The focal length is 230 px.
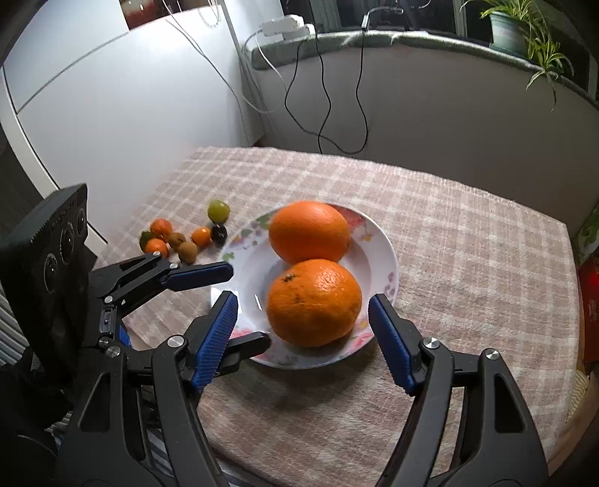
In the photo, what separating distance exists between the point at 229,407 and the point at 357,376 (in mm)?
121

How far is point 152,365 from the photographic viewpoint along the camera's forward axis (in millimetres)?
57

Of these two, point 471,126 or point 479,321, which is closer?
point 479,321

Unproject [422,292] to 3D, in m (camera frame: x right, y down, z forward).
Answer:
(0.118, 0.054, 0.199)

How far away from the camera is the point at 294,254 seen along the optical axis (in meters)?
0.20

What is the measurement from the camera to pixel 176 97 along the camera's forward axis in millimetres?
444

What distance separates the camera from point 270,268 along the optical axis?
0.818 feet

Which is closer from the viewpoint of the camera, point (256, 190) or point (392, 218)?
point (392, 218)

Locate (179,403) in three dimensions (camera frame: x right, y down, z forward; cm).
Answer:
(-3.4, 4.6, 4.5)

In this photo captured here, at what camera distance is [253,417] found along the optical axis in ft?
0.51

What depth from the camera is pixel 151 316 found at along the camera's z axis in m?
0.24

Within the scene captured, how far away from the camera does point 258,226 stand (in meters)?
0.26

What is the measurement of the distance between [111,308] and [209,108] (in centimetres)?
61.5

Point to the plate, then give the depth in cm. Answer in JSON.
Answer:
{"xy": [388, 262], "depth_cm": 19.6}

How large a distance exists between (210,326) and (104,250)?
48.5 cm

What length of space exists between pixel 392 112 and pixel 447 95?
157 millimetres

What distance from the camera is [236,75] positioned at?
0.57 metres

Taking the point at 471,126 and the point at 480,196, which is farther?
the point at 471,126
